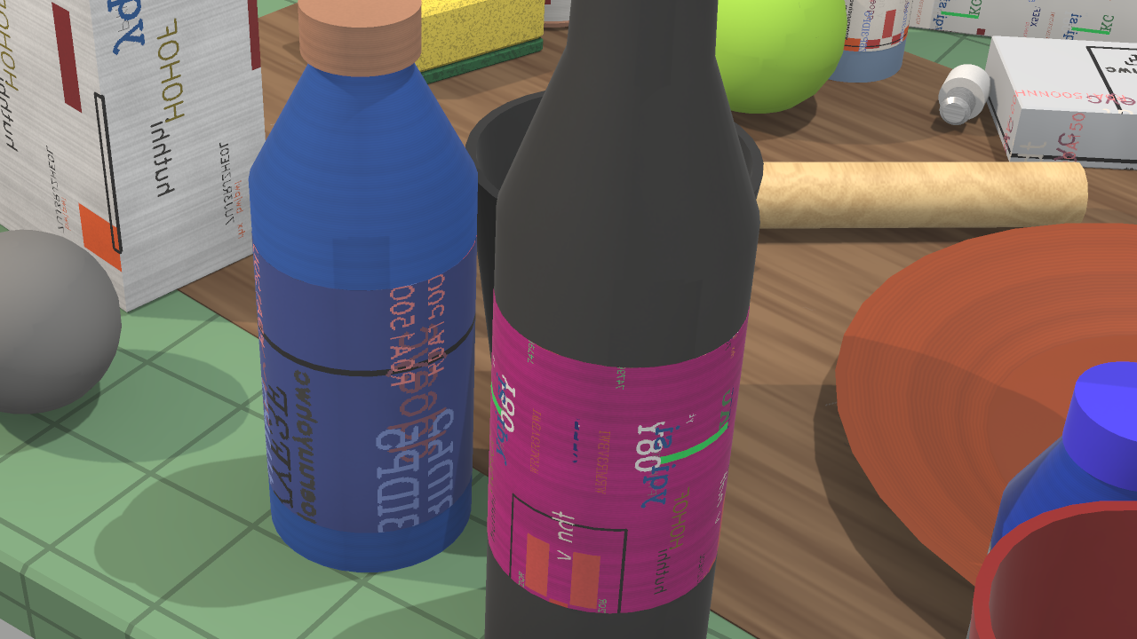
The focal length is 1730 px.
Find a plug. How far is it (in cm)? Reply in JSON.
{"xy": [964, 94], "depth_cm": 71.5}
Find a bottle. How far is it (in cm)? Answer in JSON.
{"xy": [366, 297], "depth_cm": 43.6}
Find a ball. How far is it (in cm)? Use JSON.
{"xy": [52, 321], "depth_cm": 50.9}
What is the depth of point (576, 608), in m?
0.425
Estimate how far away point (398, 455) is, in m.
0.468
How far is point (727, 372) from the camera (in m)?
0.398
